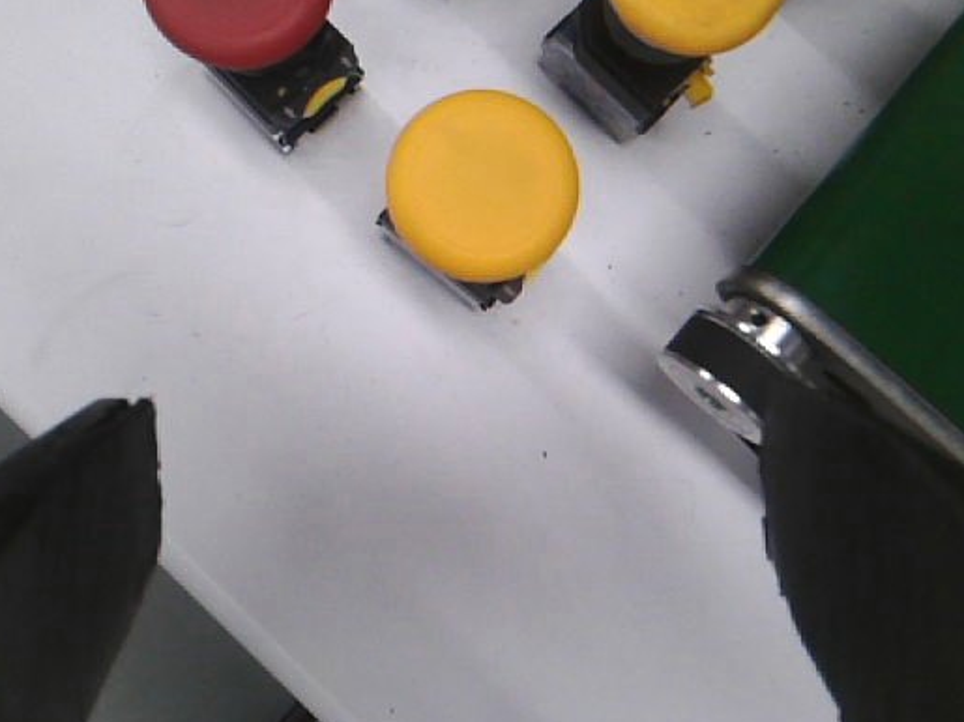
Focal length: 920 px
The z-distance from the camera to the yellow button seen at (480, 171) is 180 millimeters.
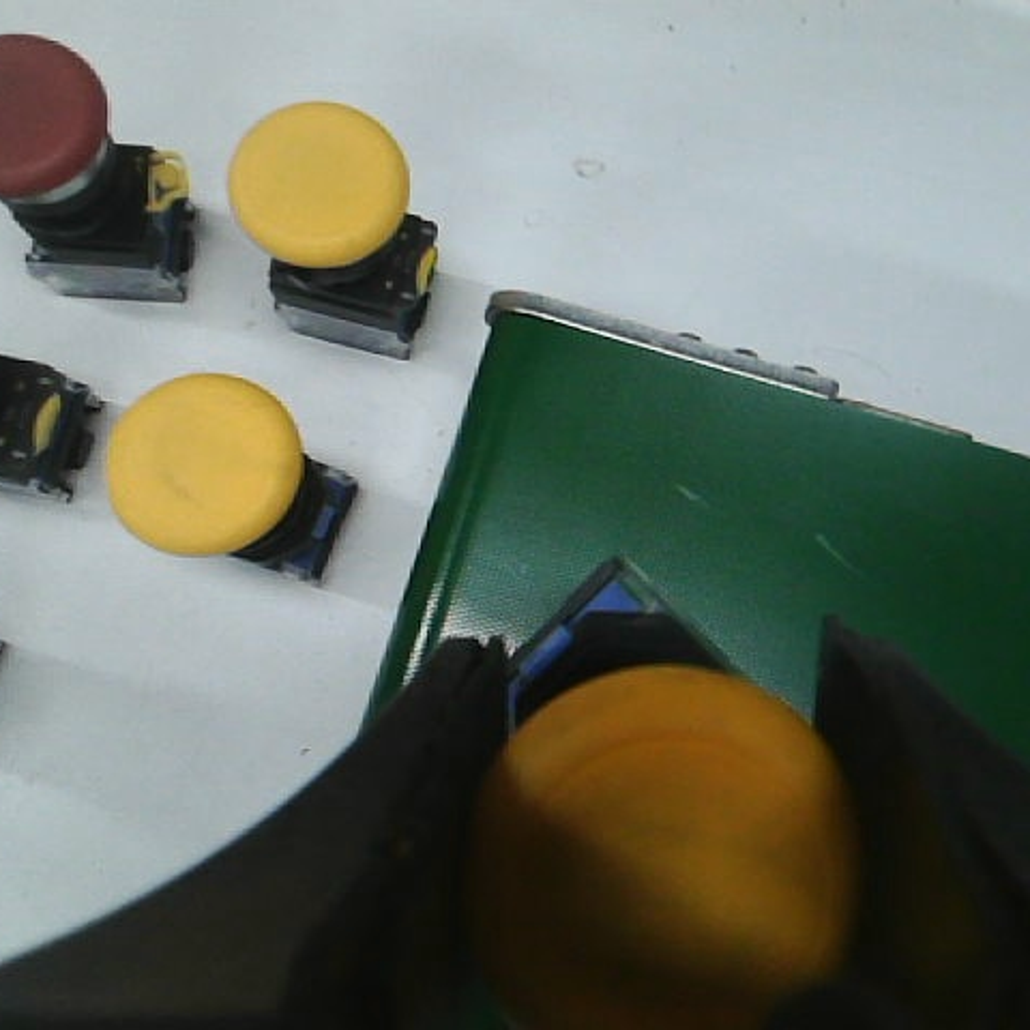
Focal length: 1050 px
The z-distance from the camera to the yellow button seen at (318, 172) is 229 millimeters.
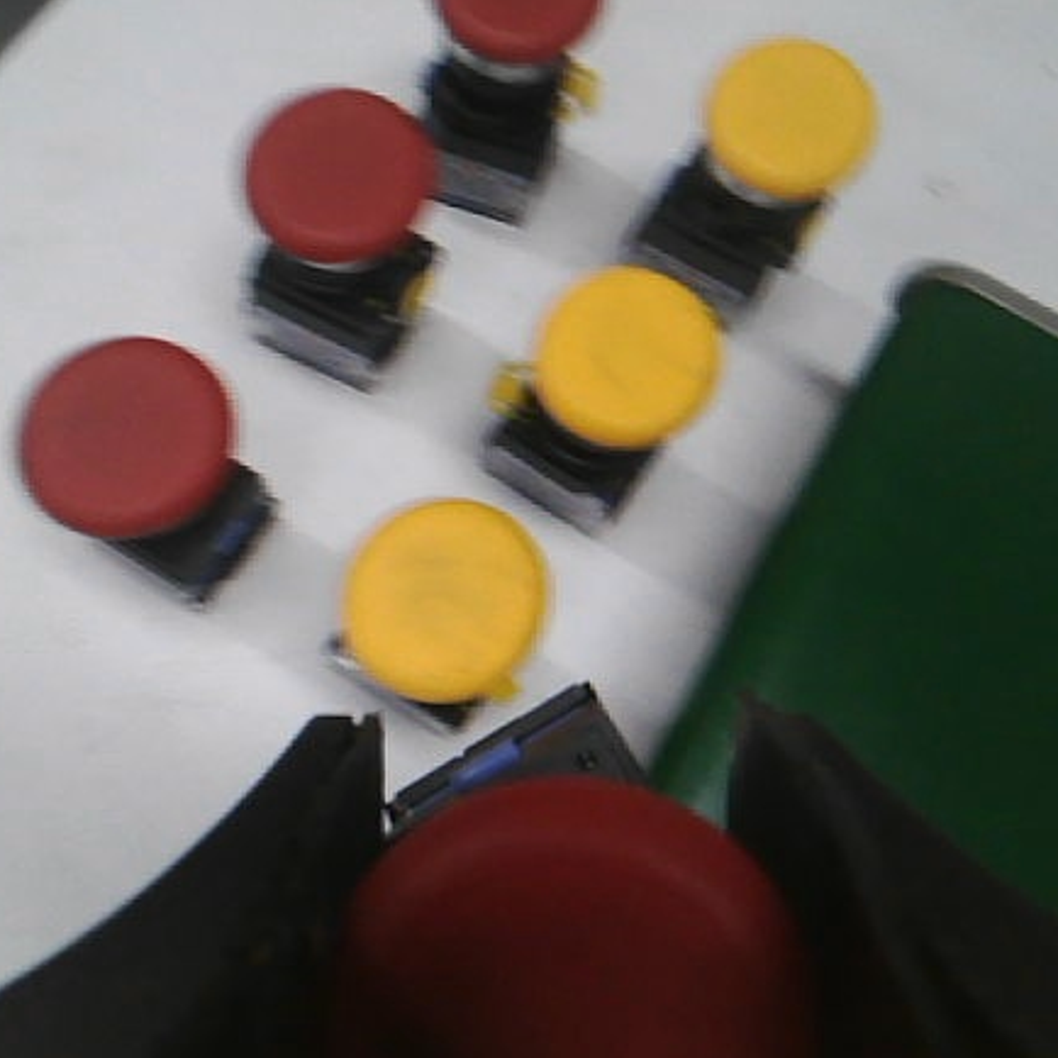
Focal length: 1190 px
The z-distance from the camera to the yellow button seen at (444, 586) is 216 millimeters.
